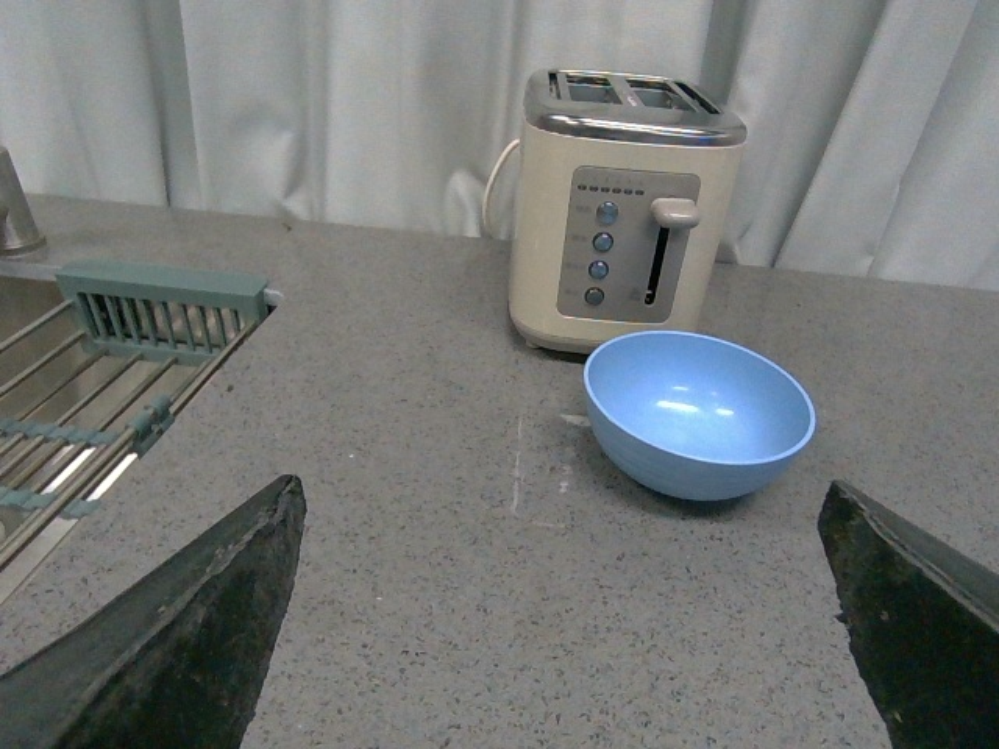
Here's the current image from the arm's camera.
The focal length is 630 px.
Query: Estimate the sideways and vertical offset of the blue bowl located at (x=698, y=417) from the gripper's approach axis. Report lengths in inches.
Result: Go 5.0in right and 6.6in down.
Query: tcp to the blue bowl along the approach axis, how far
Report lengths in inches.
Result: 11.1in forward.
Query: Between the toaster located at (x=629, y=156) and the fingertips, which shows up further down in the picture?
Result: In the picture, the fingertips appear further down.
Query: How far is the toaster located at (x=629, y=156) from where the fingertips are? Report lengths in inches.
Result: Distance is 13.8in.
